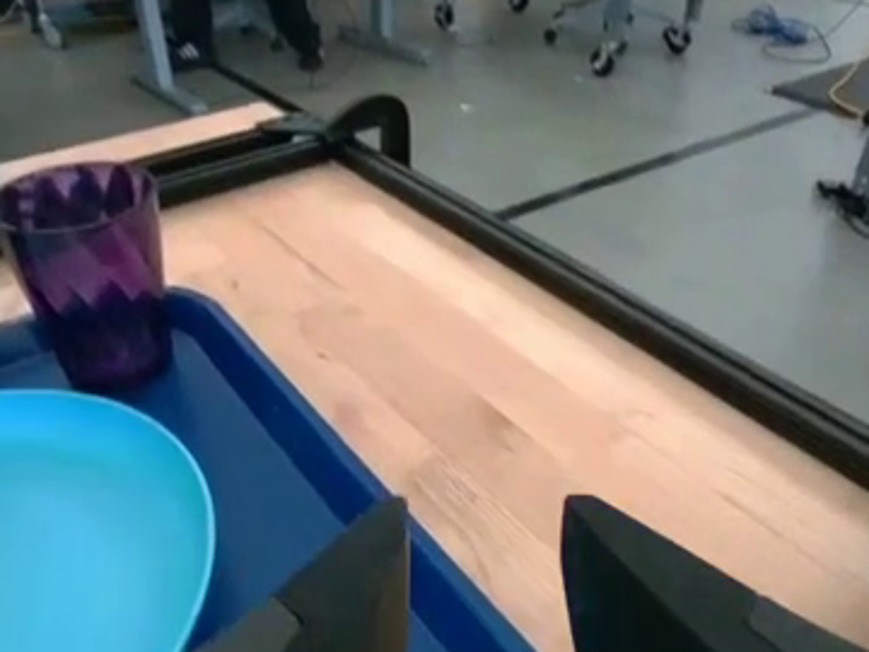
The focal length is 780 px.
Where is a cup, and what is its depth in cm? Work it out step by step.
Location: (90, 305)
Opposite edges: (65, 167), (120, 387)
Span in the image = √((120 - 65)² + (387 - 167)²) = 227 px
Real span ≈ 13.1 cm
Depth = focal length · real span / span in the image = 780 · 13.1 / 227 = 45.0 cm
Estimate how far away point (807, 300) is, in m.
2.064
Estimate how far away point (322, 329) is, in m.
0.513
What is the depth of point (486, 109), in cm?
313.1
